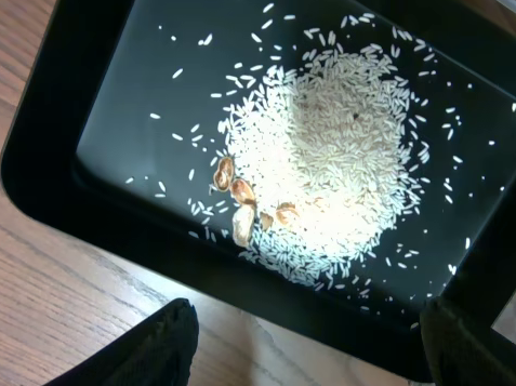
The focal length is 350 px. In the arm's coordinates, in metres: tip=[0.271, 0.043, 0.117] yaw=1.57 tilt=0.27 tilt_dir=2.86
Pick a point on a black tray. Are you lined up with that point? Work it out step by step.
Black tray: at (67, 165)
Going straight down, the gripper lands at: (289, 208)
Gap right in the image ≈ -0.130 m
Gap up in the image ≈ 0.026 m
Image right, in the arm's axes = (cos(yaw), sin(yaw)) = (cos(1.57), sin(1.57)) = (0.001, 1.000)
Image up, in the arm's axes = (-sin(yaw), cos(yaw)) = (-1.000, 0.001)
Move = gap right × image right + gap up × image up = -0.130 × (0.001, 1.000) + 0.026 × (-1.000, 0.001) = (-0.026, -0.130) m
Goal = tip + move = (0.271, 0.043) + (-0.026, -0.130) = (0.245, -0.087) m
Length of the move = √((-0.026)² + (-0.130)²) = 0.133 m
Lined up (within 0.02 m)? 0.133 ≥ 0.02, so no
